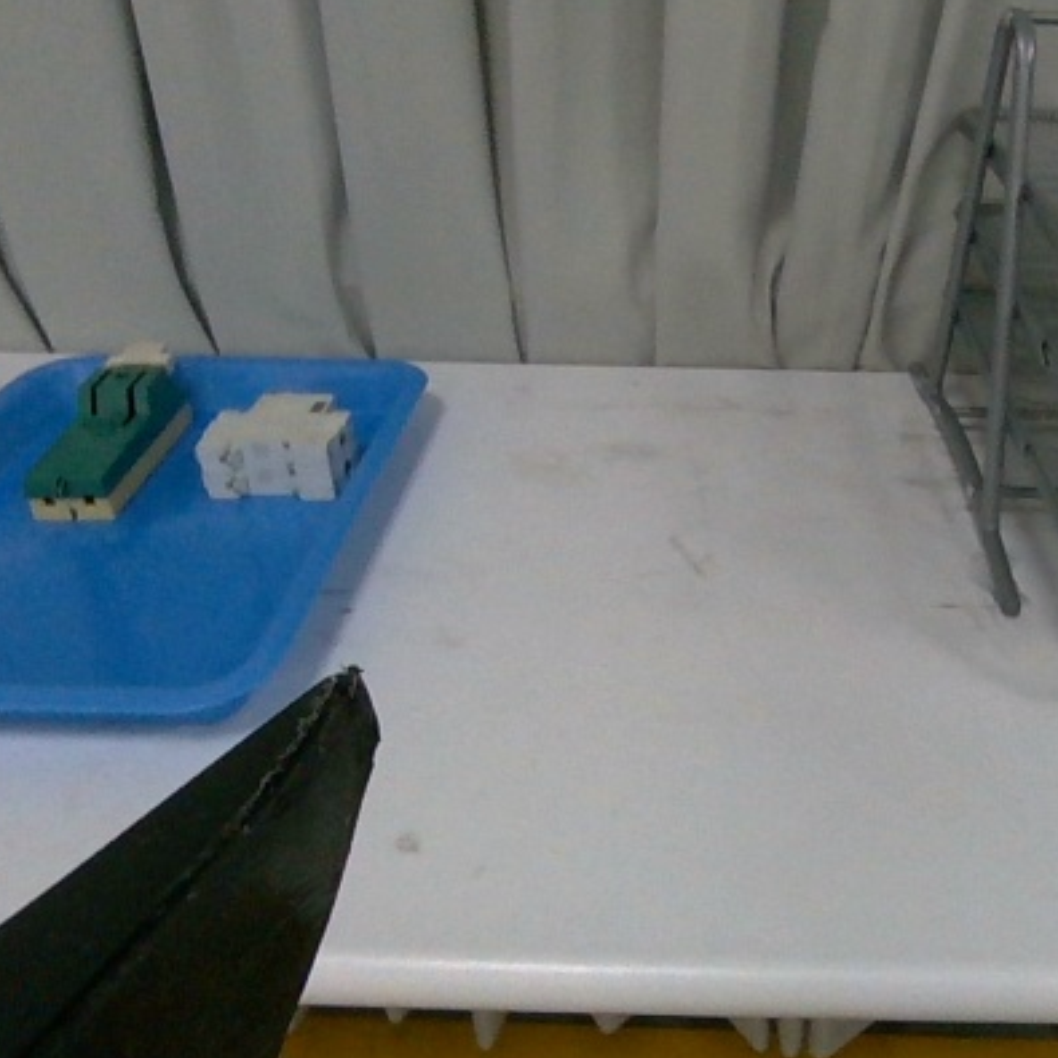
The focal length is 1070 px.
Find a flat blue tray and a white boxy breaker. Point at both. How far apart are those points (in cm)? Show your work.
Flat blue tray: at (79, 553), depth ≈ 56.3 cm
White boxy breaker: at (277, 451), depth ≈ 59.5 cm
Difference in the image plane ≈ 10.8 cm
Depth difference = 59.5 − 56.3 = 3.2 cm
Straight-line distance = √(difference in the image plane² + depth difference²) = √(10.8² + 3.2²) = 11.3 cm
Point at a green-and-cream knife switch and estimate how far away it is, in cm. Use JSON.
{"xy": [108, 437], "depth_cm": 61.2}
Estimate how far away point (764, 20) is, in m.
0.612
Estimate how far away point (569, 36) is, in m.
0.626
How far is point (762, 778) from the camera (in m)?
0.439
